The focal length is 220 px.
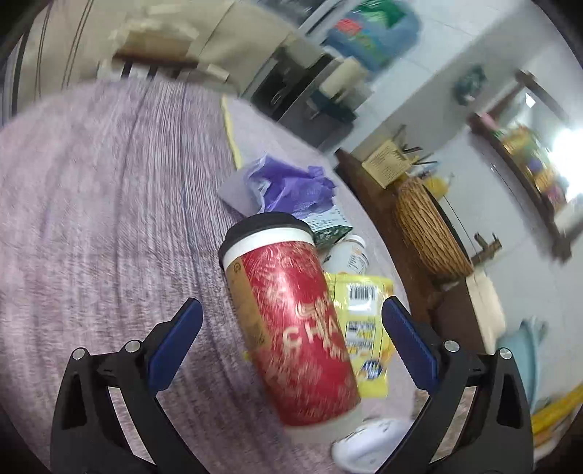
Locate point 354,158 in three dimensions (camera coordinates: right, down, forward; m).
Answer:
(0.239, -0.295, 0.795)

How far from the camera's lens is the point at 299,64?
64.5cm

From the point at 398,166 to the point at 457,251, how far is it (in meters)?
0.403

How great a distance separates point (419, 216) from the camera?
1.779 feet

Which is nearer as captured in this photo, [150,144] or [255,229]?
[255,229]

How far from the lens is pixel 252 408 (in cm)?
15.1

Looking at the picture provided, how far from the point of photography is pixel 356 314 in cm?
19.8

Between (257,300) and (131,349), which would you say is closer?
(131,349)

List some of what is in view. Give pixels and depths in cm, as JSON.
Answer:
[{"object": "purple plastic bag", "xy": [288, 190], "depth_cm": 22.6}]

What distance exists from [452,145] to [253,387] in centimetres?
116.1

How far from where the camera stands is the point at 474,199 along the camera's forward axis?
28.18 inches

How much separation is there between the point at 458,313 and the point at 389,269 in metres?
0.214

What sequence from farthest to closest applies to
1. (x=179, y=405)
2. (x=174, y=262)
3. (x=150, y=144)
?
(x=150, y=144)
(x=174, y=262)
(x=179, y=405)

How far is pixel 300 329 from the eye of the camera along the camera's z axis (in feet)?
0.441

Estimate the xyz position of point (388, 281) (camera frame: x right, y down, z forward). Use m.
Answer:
(0.104, 0.049, 0.222)

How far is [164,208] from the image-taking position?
0.208m

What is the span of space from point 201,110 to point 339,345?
414 millimetres

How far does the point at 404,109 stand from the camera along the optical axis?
2.115 feet
